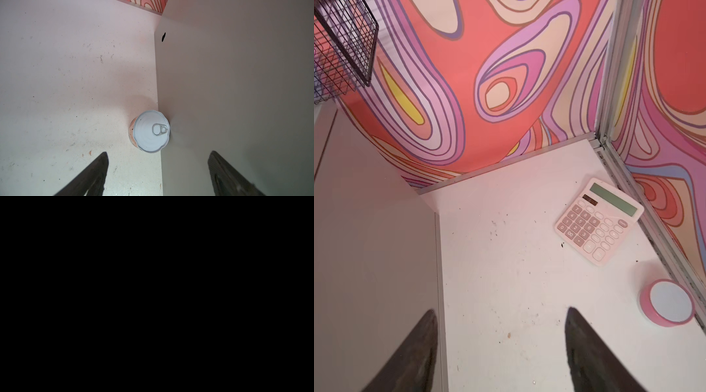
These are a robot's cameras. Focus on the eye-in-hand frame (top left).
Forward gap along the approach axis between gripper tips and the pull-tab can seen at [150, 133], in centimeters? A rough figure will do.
10
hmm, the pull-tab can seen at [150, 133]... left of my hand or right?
left
